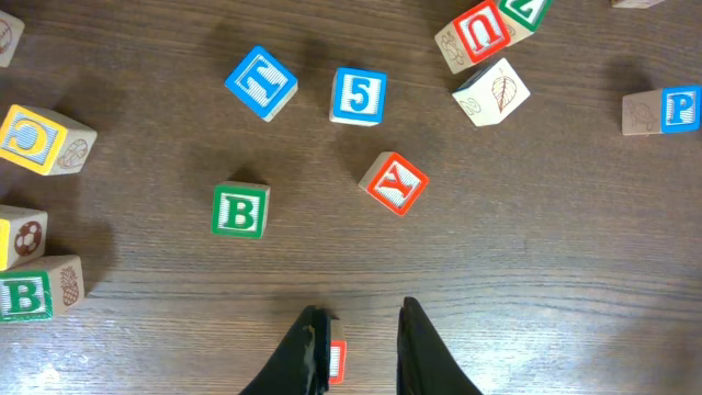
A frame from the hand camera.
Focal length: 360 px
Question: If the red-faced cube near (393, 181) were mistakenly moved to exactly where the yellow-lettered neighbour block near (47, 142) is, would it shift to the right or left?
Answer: Left

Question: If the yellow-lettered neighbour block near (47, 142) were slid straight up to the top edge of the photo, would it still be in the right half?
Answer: No

